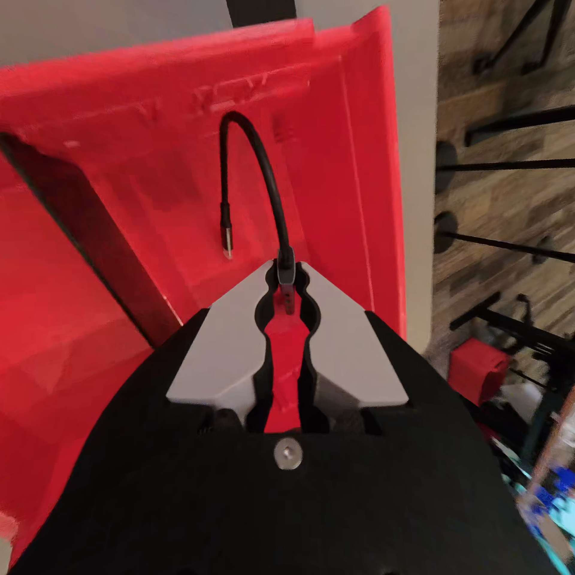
The surface at x=561, y=412 and the surface at x=339, y=382 sit about 2.168 m from each other.
The depth of the surface at x=339, y=382 minus the depth of the surface at x=330, y=569 comes out to 0.031 m.
The distance from the surface at x=346, y=93 to the surface at x=330, y=569 is 0.169 m.
